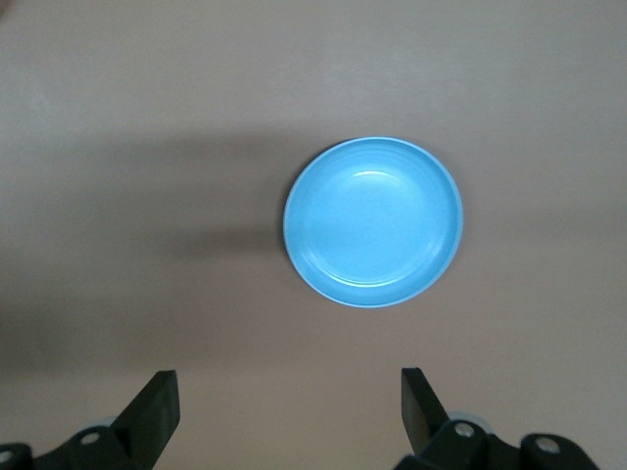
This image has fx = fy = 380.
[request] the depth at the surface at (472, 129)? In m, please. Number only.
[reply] 0.413
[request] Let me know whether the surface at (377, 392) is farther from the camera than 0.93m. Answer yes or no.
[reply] No.
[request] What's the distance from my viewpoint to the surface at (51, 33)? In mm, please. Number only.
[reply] 380
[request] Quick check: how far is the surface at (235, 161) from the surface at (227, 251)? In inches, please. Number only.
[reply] 4.2
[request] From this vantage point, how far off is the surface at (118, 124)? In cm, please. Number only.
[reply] 40.7
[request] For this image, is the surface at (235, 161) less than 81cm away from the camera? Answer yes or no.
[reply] Yes.
